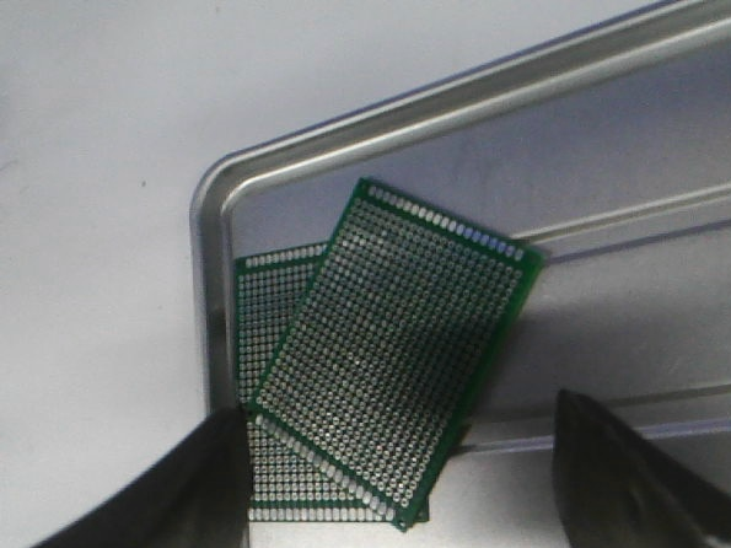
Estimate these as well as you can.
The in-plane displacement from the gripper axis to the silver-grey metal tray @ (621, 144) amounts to 2.2 inches right and 1.9 inches up.
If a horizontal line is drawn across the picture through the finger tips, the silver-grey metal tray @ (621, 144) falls above it.
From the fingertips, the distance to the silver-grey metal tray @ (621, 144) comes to 3.9 inches.
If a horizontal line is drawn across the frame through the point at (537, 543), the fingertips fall above it.
